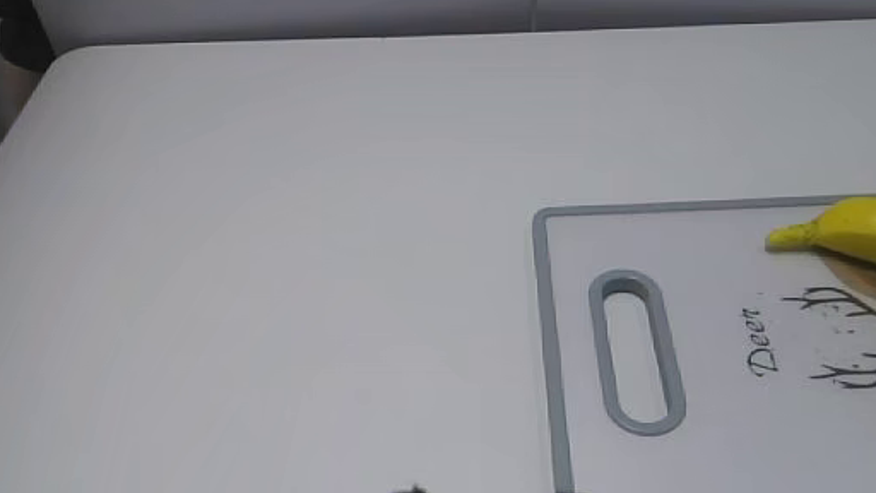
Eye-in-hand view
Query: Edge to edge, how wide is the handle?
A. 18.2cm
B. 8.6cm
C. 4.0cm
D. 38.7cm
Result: C.
